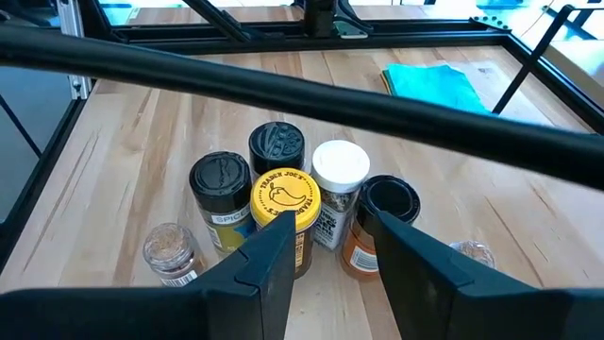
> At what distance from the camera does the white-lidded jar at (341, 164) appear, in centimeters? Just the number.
23.2
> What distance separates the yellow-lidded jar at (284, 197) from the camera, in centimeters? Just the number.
20.9
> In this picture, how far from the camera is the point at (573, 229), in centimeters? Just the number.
33.2
